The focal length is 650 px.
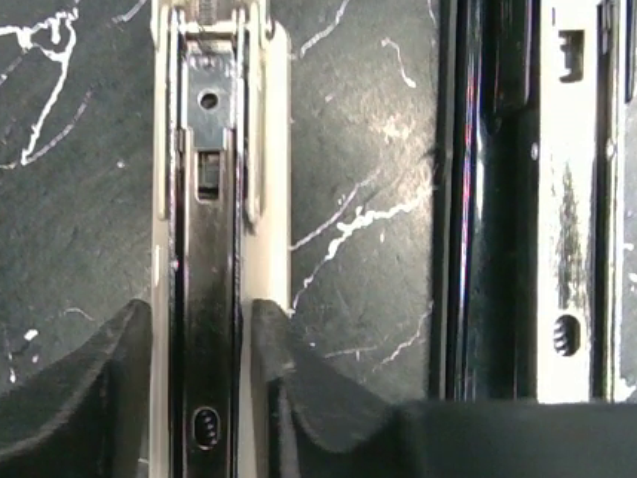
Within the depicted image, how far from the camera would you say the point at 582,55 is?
0.435 feet

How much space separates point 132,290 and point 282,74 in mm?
67

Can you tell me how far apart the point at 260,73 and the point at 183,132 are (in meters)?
0.02

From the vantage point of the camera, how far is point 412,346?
0.17 m

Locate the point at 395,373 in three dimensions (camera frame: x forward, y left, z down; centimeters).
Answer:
(16.7, -1.9, 3.4)

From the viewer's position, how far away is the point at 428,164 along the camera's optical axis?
16.2 cm

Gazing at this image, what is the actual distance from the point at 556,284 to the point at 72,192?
4.58 inches

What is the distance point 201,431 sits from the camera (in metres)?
0.14

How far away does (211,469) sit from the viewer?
14.1cm

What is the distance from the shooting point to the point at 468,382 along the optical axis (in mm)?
160

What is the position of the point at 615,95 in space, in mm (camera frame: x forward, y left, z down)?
(134, -57, -28)

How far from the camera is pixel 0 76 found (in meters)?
0.16

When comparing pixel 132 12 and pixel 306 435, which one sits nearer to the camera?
pixel 306 435

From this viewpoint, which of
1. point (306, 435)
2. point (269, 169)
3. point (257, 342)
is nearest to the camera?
point (306, 435)

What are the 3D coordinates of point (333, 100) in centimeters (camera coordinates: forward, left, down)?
(16.0, -0.3, -3.4)

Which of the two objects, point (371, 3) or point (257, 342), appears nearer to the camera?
point (257, 342)

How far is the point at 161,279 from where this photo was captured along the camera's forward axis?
0.14 meters

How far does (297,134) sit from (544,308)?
69mm

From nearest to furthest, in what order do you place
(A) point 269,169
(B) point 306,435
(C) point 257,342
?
(B) point 306,435
(C) point 257,342
(A) point 269,169

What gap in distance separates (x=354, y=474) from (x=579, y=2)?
11.2 centimetres

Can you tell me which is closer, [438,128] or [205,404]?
[205,404]

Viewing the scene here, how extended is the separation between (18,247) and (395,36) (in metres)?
0.11

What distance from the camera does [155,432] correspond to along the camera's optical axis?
0.14m
